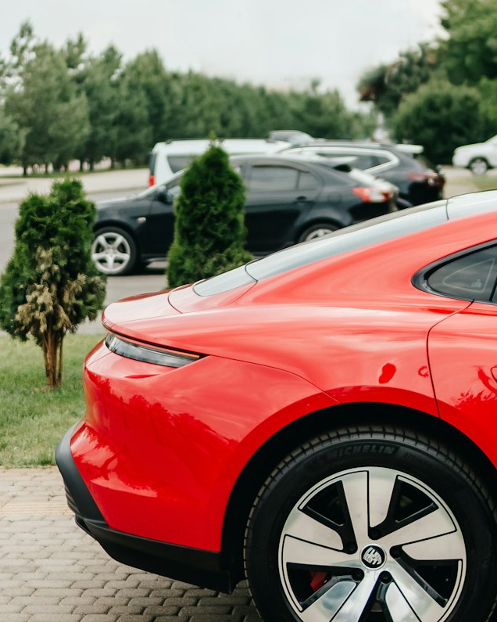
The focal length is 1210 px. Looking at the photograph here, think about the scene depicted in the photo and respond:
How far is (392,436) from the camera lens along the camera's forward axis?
3.51 metres

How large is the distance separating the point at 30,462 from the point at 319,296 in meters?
3.05

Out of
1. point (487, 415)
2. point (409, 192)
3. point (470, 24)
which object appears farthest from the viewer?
point (470, 24)

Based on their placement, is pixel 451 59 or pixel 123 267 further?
pixel 451 59

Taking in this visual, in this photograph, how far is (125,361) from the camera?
3888 mm

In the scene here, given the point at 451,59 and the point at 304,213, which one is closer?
the point at 304,213

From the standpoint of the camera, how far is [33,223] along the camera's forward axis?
790 centimetres

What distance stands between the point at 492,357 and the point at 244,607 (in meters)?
1.47

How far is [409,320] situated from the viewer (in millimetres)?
3598

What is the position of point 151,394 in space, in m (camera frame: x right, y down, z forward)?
(-0.30, 0.26, 3.72)

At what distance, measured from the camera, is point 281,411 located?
3555 millimetres

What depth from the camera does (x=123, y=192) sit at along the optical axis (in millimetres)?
38783

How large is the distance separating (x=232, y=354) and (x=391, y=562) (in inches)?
30.6

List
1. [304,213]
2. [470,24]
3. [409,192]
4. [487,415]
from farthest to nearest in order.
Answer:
[470,24], [409,192], [304,213], [487,415]

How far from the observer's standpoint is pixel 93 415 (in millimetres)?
3965

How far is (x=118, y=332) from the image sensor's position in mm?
3987

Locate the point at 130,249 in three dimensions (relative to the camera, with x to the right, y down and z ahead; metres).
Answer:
(-1.62, -0.85, 16.69)

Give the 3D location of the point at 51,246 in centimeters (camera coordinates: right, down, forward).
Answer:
(-127, -42, 791)

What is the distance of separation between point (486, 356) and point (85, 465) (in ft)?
4.38

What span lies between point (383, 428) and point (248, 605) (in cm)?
117

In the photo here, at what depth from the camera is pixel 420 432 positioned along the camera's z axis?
11.6 feet

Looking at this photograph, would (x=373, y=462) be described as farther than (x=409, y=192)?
No

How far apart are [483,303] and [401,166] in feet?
64.2
